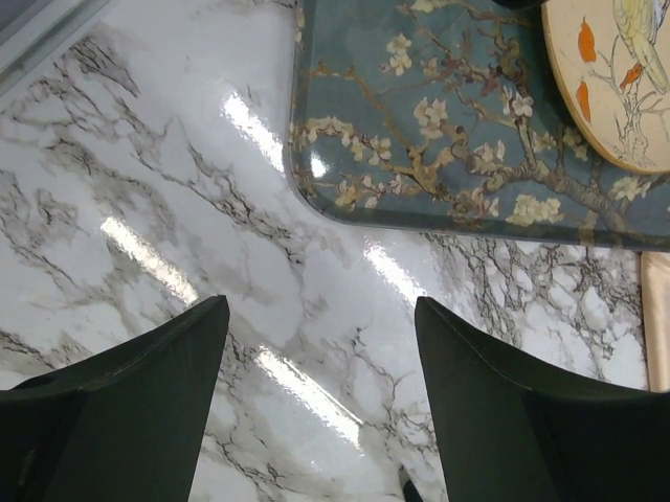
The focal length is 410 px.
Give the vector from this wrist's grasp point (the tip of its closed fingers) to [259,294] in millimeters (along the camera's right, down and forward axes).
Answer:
(-46, 7, 125)

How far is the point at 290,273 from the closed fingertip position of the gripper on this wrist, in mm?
130

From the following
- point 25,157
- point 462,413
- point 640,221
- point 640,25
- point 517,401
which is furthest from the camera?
point 640,221

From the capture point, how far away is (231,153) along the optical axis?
25.5cm

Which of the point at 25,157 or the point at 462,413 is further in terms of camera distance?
the point at 25,157

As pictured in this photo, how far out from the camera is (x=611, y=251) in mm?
326

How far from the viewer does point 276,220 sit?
268 mm

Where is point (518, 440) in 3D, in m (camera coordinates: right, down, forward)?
(0.030, 0.031, 0.068)

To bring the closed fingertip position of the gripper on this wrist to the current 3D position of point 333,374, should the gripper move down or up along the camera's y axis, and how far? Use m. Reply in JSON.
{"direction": "down", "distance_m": 0.067}

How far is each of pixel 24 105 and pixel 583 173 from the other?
14.44 inches

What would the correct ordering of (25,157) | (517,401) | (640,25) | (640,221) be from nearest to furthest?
(517,401)
(25,157)
(640,25)
(640,221)

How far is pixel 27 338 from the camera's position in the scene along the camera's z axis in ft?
0.819

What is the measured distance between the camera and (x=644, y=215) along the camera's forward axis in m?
0.320

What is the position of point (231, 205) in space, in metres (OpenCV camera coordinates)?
(-0.067, -0.032, 0.261)

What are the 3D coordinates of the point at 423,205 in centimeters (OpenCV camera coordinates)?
(5.9, -3.5, 28.2)

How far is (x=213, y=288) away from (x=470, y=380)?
20.8cm

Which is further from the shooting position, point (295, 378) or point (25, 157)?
point (295, 378)

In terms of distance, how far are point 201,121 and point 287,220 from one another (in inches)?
3.13

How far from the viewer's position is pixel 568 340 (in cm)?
33.2

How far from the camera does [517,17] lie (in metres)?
0.270

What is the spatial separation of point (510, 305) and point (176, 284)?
0.799ft

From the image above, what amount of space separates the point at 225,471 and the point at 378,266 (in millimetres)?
183

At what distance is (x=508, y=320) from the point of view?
31.7cm

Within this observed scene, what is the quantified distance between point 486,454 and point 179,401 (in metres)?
0.076

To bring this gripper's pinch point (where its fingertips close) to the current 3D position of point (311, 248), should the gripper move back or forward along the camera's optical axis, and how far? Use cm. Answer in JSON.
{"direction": "forward", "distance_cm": 12.7}

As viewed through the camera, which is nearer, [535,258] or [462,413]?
[462,413]

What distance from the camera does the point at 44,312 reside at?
249 mm
